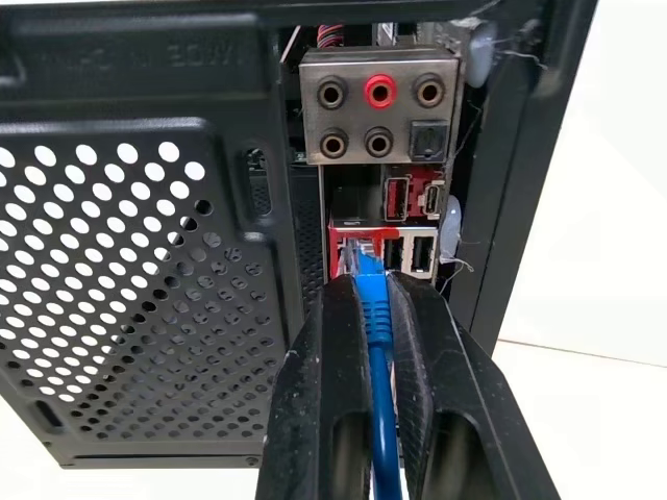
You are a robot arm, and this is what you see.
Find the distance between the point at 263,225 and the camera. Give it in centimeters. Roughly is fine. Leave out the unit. 11
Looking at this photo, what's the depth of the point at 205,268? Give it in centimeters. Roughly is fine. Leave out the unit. 12
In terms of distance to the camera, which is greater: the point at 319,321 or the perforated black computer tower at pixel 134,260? perforated black computer tower at pixel 134,260
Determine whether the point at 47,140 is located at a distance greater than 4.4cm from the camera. yes
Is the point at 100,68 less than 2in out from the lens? no
